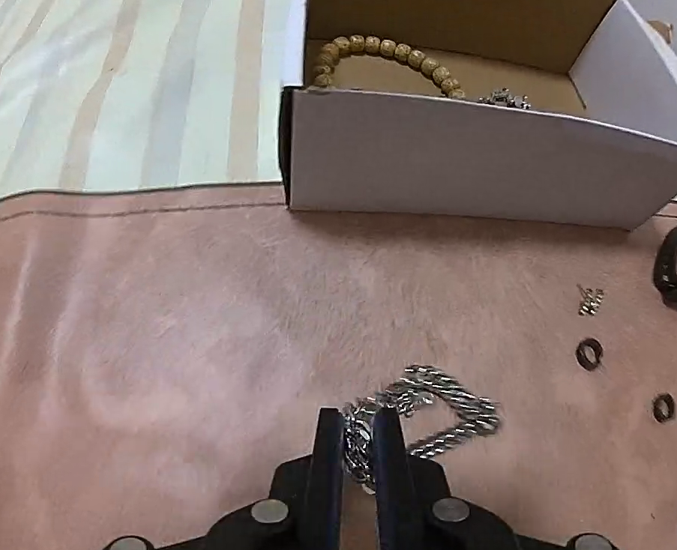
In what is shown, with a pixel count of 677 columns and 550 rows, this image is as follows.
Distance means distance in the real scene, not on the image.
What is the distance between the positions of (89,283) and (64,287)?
1.2cm

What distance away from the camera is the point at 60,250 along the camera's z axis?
0.166 meters

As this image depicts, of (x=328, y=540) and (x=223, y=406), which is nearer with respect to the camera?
(x=328, y=540)

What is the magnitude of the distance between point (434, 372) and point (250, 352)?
2.65 inches

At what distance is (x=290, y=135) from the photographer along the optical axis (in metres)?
0.141

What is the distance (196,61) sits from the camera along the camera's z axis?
21.5 centimetres

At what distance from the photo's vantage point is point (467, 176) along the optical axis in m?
0.164

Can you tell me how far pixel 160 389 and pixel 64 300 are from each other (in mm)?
56

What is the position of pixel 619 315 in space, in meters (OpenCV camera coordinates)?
(0.129, 0.017, 0.183)

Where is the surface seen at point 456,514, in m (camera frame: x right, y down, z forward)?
(0.021, 0.043, 0.073)

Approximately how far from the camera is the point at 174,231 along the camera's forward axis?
0.577ft

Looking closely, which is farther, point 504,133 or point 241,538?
point 504,133

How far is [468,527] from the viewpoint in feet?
0.228

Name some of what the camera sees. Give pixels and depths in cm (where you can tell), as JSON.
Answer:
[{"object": "thick silver chain", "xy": [474, 417]}, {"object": "white cardboard box", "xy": [494, 159], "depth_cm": 15.4}, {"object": "wooden bead bracelet", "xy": [389, 55]}]

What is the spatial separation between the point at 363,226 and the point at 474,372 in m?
0.073

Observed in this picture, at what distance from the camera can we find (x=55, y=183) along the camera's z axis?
178 millimetres

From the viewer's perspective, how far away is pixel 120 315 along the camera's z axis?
15.9cm

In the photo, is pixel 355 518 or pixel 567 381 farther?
pixel 567 381
